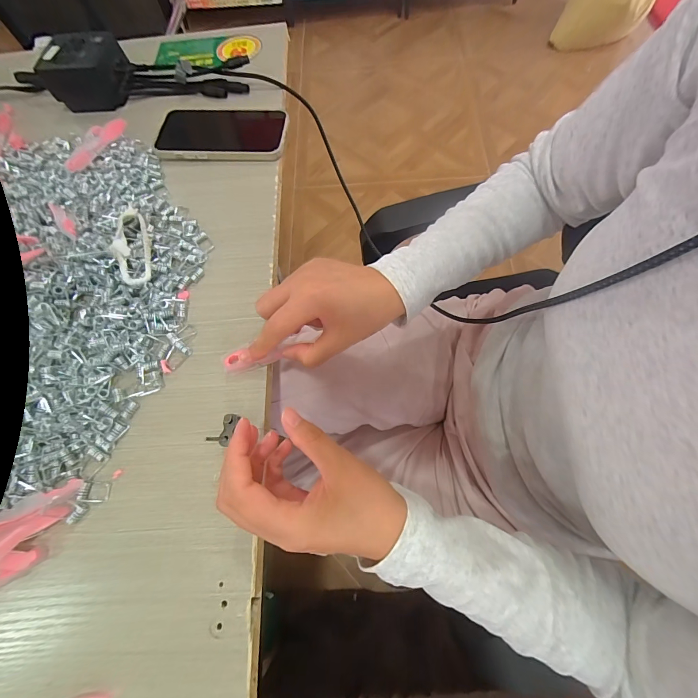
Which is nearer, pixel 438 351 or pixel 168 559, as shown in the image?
pixel 168 559

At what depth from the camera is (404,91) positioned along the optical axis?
4.824ft

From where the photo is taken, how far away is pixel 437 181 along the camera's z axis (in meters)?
1.290

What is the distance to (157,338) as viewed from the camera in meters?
0.284

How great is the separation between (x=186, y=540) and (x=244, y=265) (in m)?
0.231

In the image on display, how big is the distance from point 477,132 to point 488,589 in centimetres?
166.0

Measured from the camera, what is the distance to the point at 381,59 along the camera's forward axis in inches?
62.43

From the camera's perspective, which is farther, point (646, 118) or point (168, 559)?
point (168, 559)

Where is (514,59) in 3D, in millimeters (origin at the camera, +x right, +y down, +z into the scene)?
(749, -1310, 1496)

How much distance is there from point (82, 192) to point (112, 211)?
45 mm

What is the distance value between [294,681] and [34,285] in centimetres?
60.0

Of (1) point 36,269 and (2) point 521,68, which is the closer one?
(1) point 36,269

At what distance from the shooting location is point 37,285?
0.952ft

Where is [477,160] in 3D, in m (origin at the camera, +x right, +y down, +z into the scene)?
(0.512, -0.751, 1.317)

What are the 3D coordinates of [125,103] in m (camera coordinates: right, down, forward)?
(-0.283, -0.311, 0.417)

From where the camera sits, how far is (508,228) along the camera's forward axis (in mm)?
284

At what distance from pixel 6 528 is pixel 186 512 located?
116 millimetres

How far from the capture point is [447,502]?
1.305 ft

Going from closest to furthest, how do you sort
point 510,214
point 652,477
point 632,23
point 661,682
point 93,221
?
point 652,477 → point 661,682 → point 510,214 → point 93,221 → point 632,23

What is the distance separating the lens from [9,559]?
0.221 meters

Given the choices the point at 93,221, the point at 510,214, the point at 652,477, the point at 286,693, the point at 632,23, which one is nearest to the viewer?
the point at 652,477

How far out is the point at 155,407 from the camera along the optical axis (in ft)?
0.884

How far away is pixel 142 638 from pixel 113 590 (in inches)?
1.44
